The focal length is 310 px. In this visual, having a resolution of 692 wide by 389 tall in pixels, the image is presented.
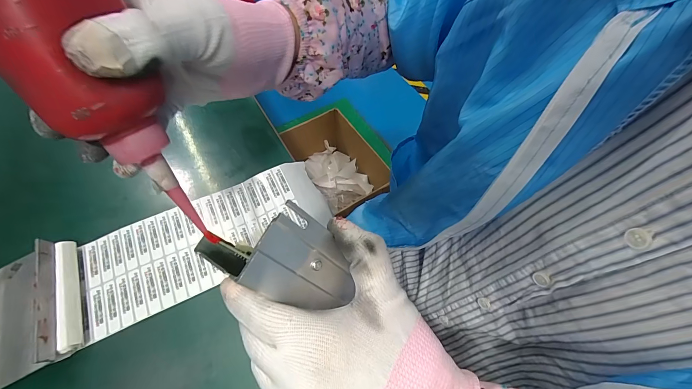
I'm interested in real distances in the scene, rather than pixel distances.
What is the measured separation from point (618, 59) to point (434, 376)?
176 mm

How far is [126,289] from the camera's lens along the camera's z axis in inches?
11.79

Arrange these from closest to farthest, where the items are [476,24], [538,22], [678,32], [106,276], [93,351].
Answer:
[678,32] → [538,22] → [476,24] → [93,351] → [106,276]

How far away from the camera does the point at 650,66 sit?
0.451 ft

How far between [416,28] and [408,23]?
0.010 metres

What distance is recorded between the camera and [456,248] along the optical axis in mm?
312

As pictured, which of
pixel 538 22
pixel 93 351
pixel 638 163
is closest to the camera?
pixel 638 163

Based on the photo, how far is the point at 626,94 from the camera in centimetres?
14.7

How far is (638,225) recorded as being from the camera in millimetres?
166

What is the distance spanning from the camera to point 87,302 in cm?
29.6

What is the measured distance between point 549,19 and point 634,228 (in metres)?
0.128

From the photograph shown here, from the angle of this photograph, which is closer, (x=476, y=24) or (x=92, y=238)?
(x=476, y=24)

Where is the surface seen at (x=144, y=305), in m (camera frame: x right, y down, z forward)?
(-0.189, 0.104, 0.293)

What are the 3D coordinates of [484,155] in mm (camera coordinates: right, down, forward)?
(104, -29, 234)

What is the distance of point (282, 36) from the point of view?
21.6cm

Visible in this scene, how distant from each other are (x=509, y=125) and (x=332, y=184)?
33.51 inches

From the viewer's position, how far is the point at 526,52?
20.1cm

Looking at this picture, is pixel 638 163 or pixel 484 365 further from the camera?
pixel 484 365

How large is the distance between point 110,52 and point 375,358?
18.4 centimetres

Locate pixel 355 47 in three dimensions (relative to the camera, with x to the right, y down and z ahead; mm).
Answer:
(8, -135, 287)

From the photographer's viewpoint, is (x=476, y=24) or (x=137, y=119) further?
(x=476, y=24)

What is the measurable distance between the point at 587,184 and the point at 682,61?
75mm

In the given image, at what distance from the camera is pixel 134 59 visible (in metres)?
0.143
